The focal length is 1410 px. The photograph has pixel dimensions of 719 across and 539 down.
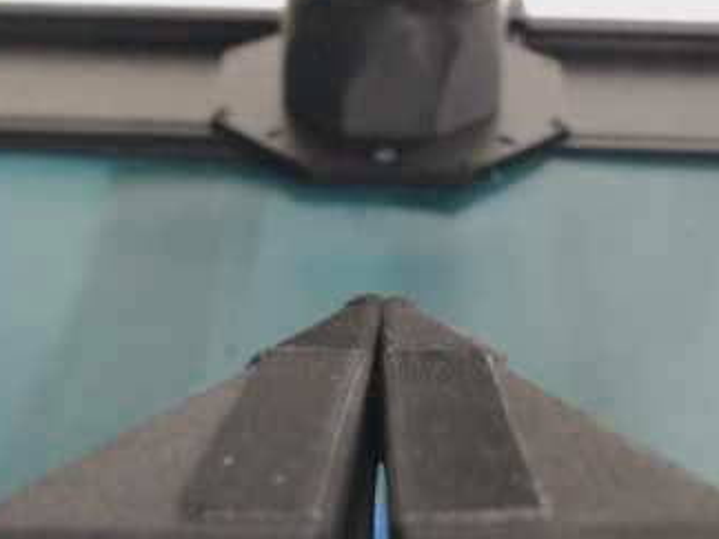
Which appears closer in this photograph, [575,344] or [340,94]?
[575,344]

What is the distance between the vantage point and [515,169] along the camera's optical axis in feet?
2.526

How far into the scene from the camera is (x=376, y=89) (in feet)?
2.410

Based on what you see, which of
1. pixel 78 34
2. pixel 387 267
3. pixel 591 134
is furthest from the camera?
pixel 78 34

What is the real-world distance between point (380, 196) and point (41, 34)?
0.301m

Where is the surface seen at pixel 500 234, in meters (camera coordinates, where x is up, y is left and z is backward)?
(0.018, -0.072, -0.715)

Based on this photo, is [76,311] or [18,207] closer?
[76,311]

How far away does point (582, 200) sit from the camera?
0.742 m

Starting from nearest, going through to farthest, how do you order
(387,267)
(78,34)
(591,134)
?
(387,267)
(591,134)
(78,34)

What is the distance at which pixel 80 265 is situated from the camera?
0.691 m

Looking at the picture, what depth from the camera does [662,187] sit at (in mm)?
754

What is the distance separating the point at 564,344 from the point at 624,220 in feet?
0.381

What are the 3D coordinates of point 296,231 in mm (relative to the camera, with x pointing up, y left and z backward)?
(19, 32, -716)

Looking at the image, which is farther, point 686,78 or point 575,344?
point 686,78

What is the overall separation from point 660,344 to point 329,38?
0.235m

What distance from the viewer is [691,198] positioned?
745mm

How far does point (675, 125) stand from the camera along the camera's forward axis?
0.818 metres

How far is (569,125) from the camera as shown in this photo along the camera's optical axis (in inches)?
30.87

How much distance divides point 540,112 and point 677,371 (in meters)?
0.225

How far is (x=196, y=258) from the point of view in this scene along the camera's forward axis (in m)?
0.695

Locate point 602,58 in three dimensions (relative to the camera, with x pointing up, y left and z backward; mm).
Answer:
(135, -155, -898)

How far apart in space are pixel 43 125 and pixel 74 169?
0.127 feet

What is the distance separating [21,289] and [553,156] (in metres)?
0.298
